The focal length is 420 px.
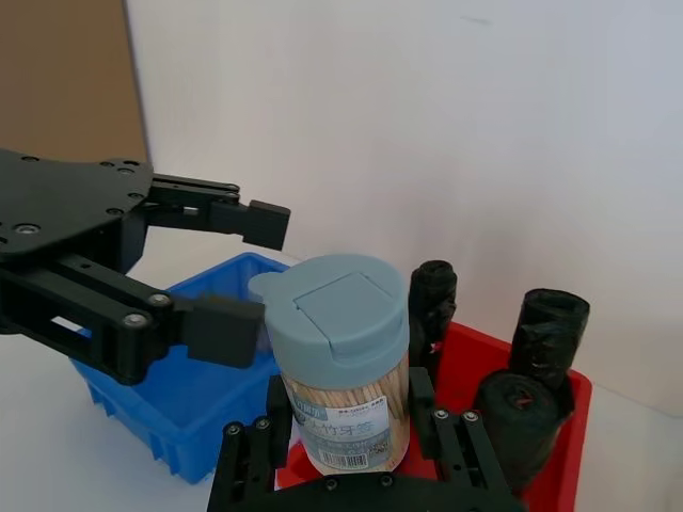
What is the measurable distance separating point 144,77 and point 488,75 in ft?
1.934

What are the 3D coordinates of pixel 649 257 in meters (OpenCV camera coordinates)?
(0.295, 0.001, 0.397)

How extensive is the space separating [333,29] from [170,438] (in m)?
0.464

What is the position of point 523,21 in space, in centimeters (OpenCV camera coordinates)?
(17.1, -21.9, 38.9)

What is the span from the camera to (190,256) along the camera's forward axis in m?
0.670

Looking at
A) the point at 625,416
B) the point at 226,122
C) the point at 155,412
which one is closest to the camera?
the point at 155,412

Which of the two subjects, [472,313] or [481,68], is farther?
[472,313]

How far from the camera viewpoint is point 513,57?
40.3cm

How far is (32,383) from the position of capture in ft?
1.386

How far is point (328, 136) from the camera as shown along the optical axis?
0.559 meters

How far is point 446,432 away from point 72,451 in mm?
370

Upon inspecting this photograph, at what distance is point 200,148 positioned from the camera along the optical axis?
0.715 metres

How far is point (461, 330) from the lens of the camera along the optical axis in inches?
16.83

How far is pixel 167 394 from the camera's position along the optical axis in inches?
16.67

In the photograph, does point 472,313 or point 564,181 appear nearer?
point 564,181

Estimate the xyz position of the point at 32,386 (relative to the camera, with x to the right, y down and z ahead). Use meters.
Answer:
(-0.309, 0.131, 0.419)

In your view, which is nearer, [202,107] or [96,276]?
[96,276]

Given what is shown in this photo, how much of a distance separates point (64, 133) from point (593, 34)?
0.729 m

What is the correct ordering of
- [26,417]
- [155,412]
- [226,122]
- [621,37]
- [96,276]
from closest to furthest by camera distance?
1. [96,276]
2. [155,412]
3. [621,37]
4. [26,417]
5. [226,122]

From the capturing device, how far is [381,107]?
50.1 centimetres

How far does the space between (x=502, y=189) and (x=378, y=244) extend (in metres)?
0.183

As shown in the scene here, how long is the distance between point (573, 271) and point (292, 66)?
0.422 m

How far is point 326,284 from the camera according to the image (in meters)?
0.135
